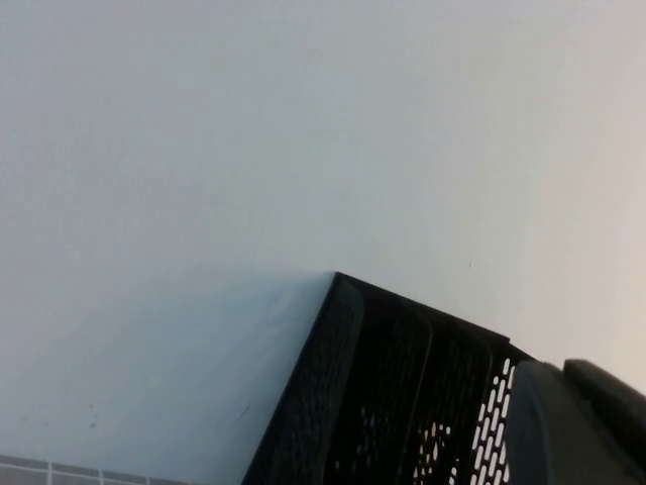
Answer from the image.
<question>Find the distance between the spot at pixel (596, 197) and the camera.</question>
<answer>29.8 inches</answer>
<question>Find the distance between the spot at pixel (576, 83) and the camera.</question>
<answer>27.1 inches</answer>
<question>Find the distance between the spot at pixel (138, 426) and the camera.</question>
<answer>24.5 inches</answer>
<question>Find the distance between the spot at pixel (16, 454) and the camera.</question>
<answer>22.7 inches</answer>
